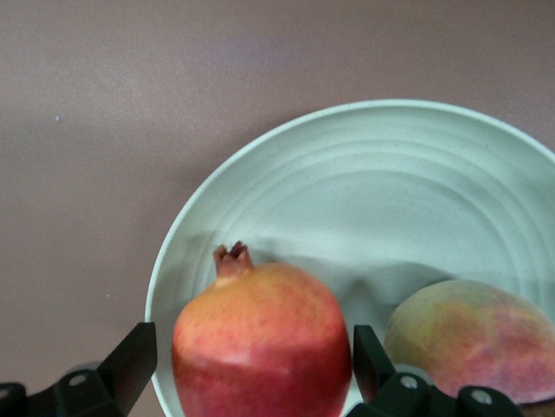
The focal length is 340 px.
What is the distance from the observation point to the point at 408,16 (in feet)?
0.515

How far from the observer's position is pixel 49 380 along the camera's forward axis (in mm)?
199

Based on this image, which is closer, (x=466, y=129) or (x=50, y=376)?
(x=466, y=129)

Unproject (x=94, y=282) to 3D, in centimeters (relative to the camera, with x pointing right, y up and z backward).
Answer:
(-10.4, -4.1, -18.6)

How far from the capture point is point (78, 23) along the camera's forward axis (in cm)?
16.1

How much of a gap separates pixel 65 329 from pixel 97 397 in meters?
0.119

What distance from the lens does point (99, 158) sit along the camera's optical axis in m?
0.173

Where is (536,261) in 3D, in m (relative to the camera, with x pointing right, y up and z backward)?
(0.130, -0.026, -0.168)

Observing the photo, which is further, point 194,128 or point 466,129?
point 194,128

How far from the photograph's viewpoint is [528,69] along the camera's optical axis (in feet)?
0.524

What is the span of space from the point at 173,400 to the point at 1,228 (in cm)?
13.2

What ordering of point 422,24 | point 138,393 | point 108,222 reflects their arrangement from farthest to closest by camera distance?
point 108,222 > point 422,24 > point 138,393

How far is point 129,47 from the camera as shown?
0.163 metres

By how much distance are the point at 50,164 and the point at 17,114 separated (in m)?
0.029

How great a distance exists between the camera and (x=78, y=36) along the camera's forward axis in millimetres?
163

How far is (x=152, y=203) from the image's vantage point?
17.7 cm

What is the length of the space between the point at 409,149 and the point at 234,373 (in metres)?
0.122

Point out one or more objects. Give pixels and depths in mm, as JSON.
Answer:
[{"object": "peach", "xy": [468, 339], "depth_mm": 121}, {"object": "ridged plate", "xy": [390, 192], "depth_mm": 167}, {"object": "fruit", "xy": [260, 343], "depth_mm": 120}]
